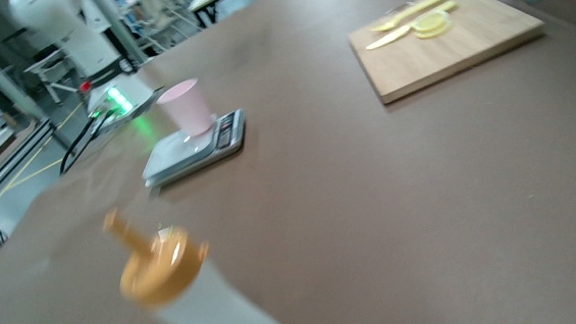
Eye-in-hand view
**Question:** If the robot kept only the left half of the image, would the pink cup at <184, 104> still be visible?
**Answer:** yes

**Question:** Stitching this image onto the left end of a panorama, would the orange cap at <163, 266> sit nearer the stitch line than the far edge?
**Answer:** no

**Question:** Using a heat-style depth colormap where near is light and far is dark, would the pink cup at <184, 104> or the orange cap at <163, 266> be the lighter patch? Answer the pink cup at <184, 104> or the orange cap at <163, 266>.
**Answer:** the orange cap

